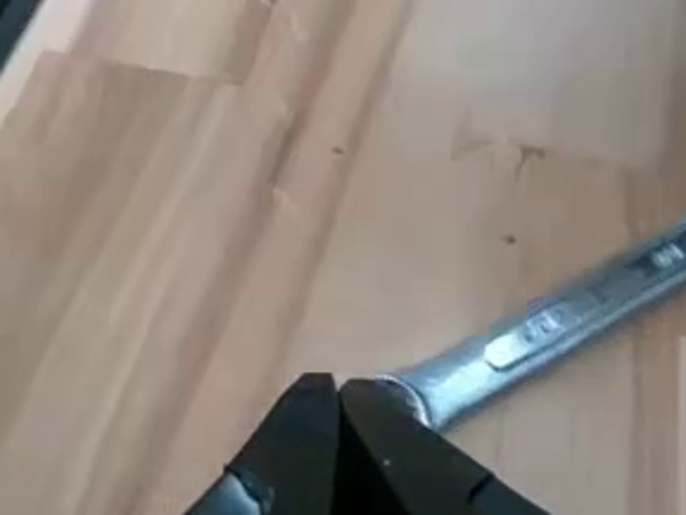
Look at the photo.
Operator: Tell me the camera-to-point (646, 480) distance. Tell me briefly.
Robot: 123 millimetres.
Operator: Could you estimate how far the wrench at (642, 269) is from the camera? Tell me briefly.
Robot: 141 millimetres.
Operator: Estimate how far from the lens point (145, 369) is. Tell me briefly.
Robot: It's roughly 127 millimetres from the lens.
